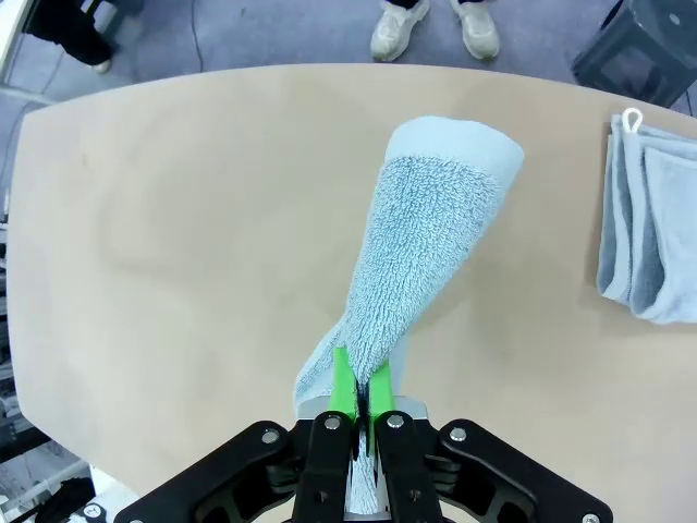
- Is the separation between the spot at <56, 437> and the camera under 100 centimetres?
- Yes
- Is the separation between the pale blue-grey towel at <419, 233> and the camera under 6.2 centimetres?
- No
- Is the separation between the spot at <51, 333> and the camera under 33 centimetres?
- No
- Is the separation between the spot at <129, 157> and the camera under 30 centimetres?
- No
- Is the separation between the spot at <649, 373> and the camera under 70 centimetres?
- Yes
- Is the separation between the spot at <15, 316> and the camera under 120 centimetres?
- Yes
